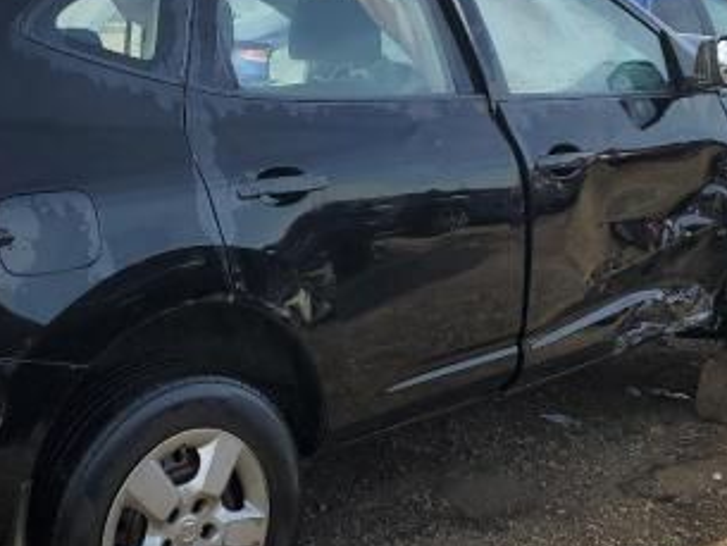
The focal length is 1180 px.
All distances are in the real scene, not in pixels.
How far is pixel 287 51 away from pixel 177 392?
37.1 inches

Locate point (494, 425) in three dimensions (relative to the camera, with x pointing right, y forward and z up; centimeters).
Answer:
(47, 436, -55)

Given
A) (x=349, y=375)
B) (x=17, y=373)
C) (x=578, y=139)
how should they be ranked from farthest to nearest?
(x=578, y=139) > (x=349, y=375) > (x=17, y=373)

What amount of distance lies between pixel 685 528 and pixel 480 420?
3.15ft

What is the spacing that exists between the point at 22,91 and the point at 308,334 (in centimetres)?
89

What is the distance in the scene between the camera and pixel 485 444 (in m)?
4.20

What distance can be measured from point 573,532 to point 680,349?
1964 millimetres

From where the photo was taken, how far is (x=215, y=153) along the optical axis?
8.59 ft

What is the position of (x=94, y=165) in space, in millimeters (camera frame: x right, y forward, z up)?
(-557, 2396, 222)

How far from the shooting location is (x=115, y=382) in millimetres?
2501

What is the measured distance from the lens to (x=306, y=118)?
9.28 ft

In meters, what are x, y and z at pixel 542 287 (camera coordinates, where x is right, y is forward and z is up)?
(0.50, 3.43, -0.04)

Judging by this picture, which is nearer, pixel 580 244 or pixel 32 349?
pixel 32 349

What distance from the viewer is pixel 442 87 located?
3.22 m

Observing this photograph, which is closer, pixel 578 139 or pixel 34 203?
pixel 34 203

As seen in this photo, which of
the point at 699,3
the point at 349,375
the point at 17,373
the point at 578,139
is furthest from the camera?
the point at 699,3

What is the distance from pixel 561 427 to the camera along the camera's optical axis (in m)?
4.39

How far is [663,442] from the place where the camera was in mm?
4312

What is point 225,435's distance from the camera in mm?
2657

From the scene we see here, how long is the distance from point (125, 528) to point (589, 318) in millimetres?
1686

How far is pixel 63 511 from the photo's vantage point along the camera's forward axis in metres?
2.39

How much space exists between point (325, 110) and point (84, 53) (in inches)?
25.4
